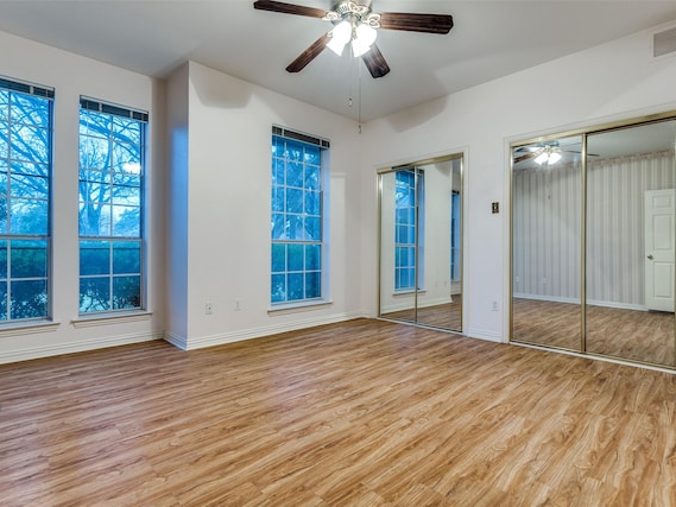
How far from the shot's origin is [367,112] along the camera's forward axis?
5290mm

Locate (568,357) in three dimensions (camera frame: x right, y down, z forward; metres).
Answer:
(2.30, 1.04, 3.70)

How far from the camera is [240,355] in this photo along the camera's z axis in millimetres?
3630

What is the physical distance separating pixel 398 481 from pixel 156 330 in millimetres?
3482

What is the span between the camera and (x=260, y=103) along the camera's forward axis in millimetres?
4430

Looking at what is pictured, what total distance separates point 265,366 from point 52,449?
167 cm

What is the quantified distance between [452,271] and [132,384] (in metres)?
3.81

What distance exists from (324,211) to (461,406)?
3.40 meters

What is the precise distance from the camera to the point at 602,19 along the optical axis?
10.5 feet

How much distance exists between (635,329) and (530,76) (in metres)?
2.82

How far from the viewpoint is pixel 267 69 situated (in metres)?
4.01

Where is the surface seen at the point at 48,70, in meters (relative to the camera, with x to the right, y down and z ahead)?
(-2.86, -1.81, 3.45)

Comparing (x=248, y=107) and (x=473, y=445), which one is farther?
(x=248, y=107)

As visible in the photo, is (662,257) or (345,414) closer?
(345,414)

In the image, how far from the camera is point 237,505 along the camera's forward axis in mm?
1504

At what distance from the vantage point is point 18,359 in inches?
129

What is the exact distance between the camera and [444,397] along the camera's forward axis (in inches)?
106

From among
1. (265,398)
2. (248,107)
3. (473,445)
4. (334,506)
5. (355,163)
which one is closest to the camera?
(334,506)

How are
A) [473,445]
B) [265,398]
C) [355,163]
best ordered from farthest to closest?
[355,163]
[265,398]
[473,445]

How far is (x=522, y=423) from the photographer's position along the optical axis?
2.30 meters

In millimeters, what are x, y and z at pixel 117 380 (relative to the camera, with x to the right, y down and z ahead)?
(-1811, 1039, 2886)

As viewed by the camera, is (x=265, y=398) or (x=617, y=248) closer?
(x=265, y=398)

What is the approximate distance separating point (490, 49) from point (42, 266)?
4.96m
